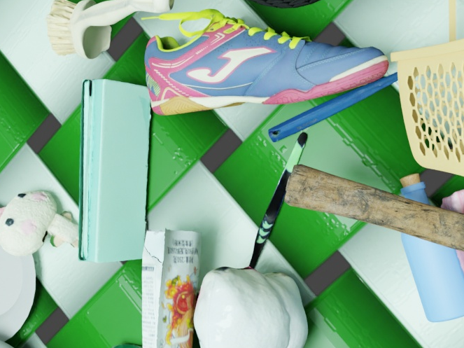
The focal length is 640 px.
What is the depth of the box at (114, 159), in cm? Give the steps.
Edges: (116, 80), (112, 262)
Real size ≈ 19.2 cm
Size in the image = √((116 − 112)² + (262 − 80)²) = 182 px
Depth = focal length × real size / size in the image = 640 × 19.2 / 182 = 67.5 cm
